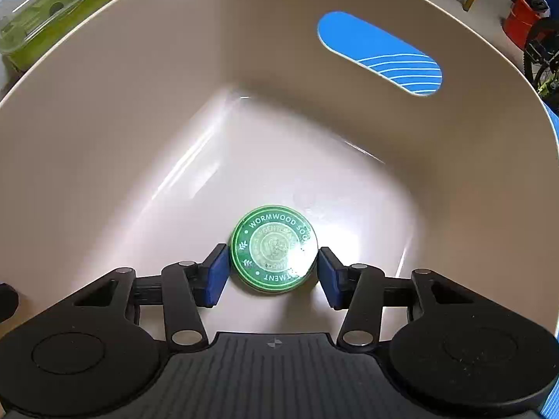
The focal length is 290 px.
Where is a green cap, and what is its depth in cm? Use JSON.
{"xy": [275, 241], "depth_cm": 15.8}
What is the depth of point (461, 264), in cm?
13.1
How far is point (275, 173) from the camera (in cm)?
19.7
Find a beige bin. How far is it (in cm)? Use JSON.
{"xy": [197, 103], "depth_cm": 19.1}
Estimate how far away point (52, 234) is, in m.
0.114
